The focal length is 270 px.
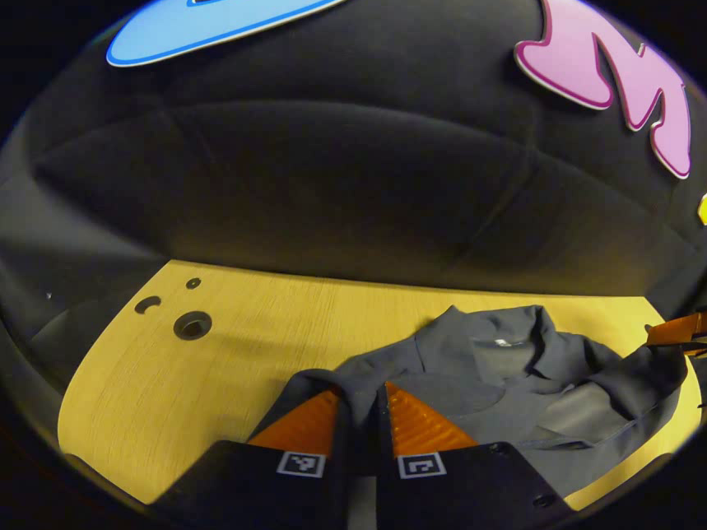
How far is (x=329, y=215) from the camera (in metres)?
0.275

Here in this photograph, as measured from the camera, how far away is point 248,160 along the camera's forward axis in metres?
0.223

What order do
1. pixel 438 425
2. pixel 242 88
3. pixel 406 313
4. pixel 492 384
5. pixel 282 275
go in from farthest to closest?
pixel 282 275
pixel 406 313
pixel 492 384
pixel 242 88
pixel 438 425

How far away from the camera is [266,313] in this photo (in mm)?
318

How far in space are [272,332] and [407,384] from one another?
0.167 m

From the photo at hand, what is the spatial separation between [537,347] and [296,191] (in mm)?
362

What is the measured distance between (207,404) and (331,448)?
0.670ft

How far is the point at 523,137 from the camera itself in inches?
6.89

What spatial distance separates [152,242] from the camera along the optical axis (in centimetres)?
33.1

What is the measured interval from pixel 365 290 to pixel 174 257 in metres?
0.320

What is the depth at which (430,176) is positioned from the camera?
0.226 m

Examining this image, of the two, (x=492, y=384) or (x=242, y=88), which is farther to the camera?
(x=492, y=384)

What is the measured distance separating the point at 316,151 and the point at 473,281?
278 millimetres

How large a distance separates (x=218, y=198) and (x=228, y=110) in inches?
4.60

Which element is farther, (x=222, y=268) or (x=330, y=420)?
(x=222, y=268)

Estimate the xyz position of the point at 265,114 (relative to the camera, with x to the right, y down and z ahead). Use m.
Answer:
(-0.078, -0.148, 0.186)

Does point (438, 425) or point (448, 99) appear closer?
point (438, 425)

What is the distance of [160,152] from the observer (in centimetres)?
20.7

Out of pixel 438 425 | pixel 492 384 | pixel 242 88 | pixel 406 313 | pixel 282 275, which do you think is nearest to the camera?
pixel 438 425

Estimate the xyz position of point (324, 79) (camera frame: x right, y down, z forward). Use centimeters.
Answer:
(-2.5, -16.8, 16.0)

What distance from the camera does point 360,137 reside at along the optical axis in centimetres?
20.1

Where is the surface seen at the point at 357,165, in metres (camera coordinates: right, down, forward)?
(0.003, -0.103, 0.224)

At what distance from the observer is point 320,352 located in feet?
0.896
